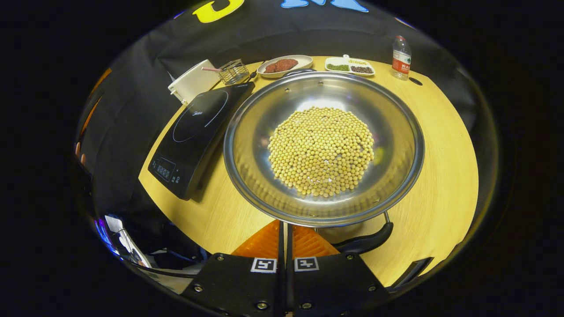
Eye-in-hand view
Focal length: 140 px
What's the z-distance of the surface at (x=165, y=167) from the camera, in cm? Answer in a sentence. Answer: In this image, the depth of the surface at (x=165, y=167) is roughly 25.8 centimeters.
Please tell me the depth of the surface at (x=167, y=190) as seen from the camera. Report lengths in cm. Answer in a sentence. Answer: From the viewpoint of this photo, the surface at (x=167, y=190) is 28.4 centimeters away.
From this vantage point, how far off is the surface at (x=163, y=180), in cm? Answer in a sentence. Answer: The z-distance from the camera to the surface at (x=163, y=180) is 24.0 centimeters.
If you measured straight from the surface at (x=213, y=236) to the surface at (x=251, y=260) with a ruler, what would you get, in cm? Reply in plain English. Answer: Straight-line distance, the surface at (x=213, y=236) to the surface at (x=251, y=260): 19.7 centimeters.
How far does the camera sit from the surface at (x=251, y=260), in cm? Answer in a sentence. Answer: The camera is separated from the surface at (x=251, y=260) by 6.3 centimeters.
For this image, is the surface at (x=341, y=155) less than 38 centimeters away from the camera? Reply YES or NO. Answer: YES
